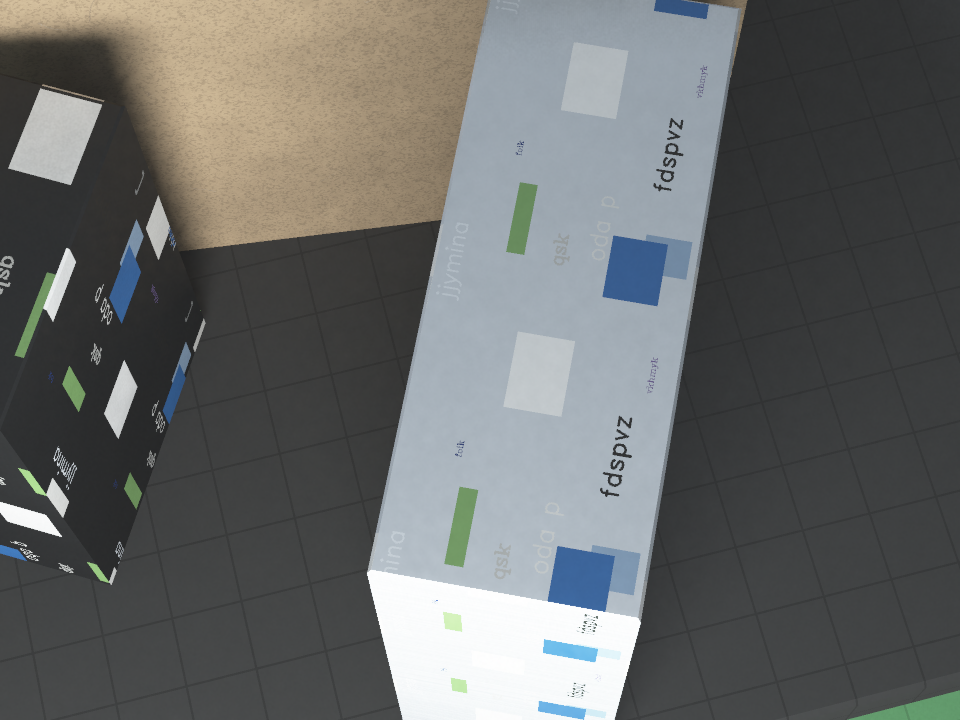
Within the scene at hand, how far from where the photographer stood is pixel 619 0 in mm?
546

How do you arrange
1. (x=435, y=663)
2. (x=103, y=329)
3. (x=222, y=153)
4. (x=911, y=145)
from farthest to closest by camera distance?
(x=911, y=145) > (x=222, y=153) > (x=103, y=329) > (x=435, y=663)

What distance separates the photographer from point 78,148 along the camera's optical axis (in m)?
0.58

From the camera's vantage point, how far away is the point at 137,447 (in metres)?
0.69

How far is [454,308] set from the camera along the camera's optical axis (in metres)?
0.52

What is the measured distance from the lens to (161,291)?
26.47 inches

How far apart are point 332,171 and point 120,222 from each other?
0.373 ft

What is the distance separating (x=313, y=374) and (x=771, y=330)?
0.16 meters

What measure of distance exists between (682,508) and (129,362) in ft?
0.63

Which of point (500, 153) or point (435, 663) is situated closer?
point (500, 153)

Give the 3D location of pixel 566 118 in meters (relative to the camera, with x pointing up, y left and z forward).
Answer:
(0.061, -0.022, 0.535)

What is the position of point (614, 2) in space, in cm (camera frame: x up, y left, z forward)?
(9.2, -3.5, 54.6)

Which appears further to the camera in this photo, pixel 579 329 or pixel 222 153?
pixel 222 153

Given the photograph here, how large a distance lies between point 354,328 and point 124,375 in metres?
0.11

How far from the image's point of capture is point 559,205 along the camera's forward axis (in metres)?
0.53

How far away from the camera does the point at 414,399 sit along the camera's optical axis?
1.671 ft

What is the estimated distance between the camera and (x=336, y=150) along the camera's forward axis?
69.1 centimetres

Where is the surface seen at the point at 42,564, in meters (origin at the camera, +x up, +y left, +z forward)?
(-0.068, 0.146, 0.710)

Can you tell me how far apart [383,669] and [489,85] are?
238 mm

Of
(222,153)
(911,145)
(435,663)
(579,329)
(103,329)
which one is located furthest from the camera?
(911,145)

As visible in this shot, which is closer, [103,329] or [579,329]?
[579,329]

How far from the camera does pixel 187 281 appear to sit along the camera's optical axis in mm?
701

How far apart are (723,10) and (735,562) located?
230 mm
